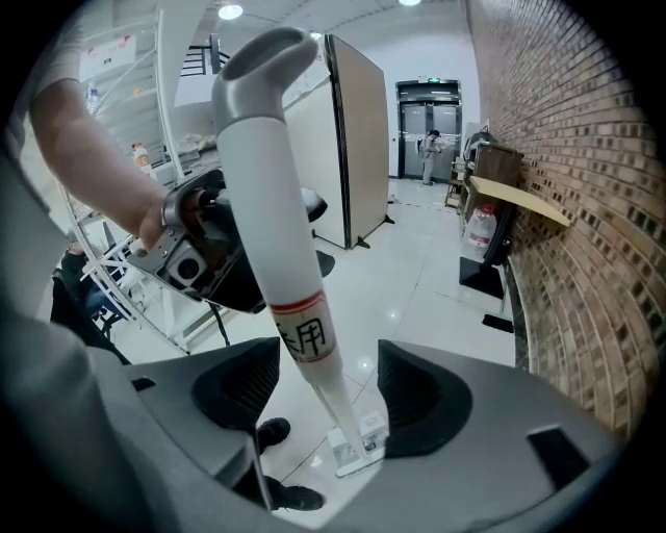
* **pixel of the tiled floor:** column 427, row 271
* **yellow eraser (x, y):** Not in this picture
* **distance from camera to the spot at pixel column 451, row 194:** 2.3 m
